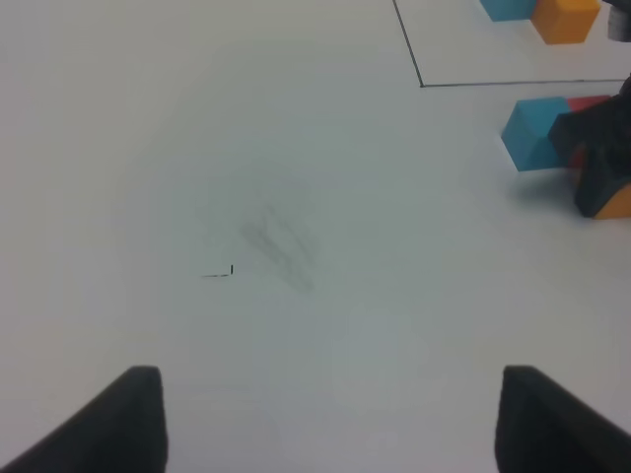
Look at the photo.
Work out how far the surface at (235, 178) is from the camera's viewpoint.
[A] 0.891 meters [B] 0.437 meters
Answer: [B]
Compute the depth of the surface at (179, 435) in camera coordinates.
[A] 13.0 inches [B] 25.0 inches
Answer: [A]
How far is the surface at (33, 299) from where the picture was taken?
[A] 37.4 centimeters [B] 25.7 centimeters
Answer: [A]
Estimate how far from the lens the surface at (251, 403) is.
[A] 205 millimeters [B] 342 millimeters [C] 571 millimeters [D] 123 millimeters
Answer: [B]
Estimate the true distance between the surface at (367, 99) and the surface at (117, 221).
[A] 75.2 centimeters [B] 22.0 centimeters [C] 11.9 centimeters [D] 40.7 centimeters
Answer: [B]
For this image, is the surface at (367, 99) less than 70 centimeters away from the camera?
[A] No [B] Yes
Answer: [B]
